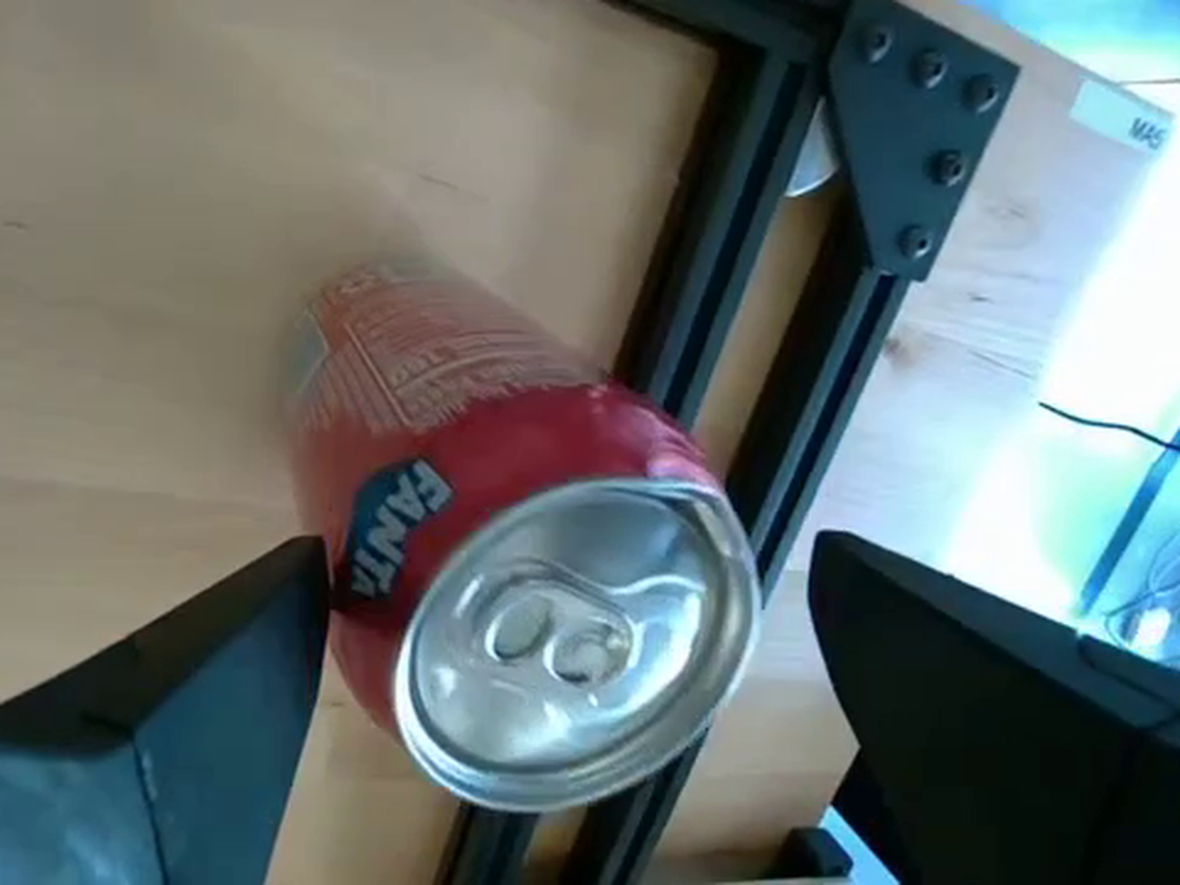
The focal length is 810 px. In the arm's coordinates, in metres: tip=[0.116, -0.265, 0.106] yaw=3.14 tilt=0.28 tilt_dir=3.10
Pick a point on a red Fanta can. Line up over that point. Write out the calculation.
Red Fanta can: at (502, 578)
Where the gripper would land: (570, 578)
Gap right in the image ≈ -0.010 m
Gap up in the image ≈ 0.002 m
Image right, in the arm's axes = (cos(yaw), sin(yaw)) = (cos(3.14), sin(3.14)) = (-1.000, 0.002)
Image up, in the arm's axes = (-sin(yaw), cos(yaw)) = (-0.002, -1.000)
Move = gap right × image right + gap up × image up = -0.010 × (-1.000, 0.002) + 0.002 × (-0.002, -1.000) = (0.010, -0.002) m
Goal = tip + move = (0.116, -0.265) + (0.010, -0.002) = (0.126, -0.267) m
Distance to move = √(0.010² + (-0.002)²) = 0.010 m
Lined up before the move (within 0.02 m)? 0.010 < 0.02, so yes
